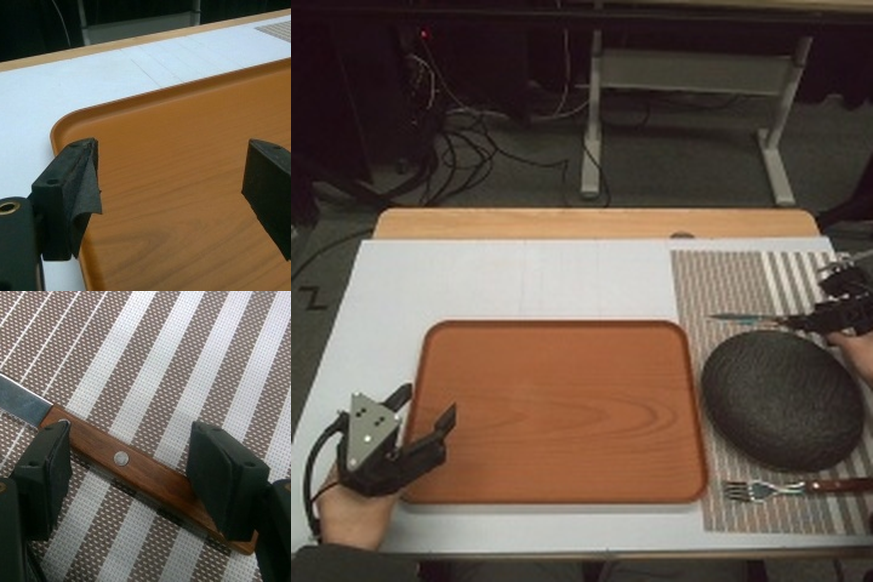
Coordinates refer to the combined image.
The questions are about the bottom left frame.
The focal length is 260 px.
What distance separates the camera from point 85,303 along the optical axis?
0.423 ft

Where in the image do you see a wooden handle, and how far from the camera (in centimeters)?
(137,469), 10.5 centimeters

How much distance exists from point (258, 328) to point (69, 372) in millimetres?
96

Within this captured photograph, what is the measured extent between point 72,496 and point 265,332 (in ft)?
0.400

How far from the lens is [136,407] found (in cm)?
12.1

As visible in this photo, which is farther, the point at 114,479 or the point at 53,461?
the point at 114,479

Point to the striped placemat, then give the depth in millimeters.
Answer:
[216,364], 131 millimeters

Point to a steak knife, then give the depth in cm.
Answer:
(34, 405), 11.2 cm

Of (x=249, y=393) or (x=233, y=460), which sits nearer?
(x=233, y=460)

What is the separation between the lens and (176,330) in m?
0.133

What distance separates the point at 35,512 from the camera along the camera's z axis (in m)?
0.069

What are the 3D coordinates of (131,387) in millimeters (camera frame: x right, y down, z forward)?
(-7, -23, 122)

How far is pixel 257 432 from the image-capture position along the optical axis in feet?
0.420

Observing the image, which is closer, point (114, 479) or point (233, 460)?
point (233, 460)

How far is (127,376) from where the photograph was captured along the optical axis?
12.3 cm

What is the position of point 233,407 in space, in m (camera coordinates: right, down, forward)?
(0.040, -0.013, 0.128)

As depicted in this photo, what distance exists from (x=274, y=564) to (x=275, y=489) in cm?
1.9

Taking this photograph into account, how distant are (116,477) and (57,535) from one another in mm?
34

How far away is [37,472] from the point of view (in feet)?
0.217

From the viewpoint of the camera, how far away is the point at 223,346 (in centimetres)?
13.4
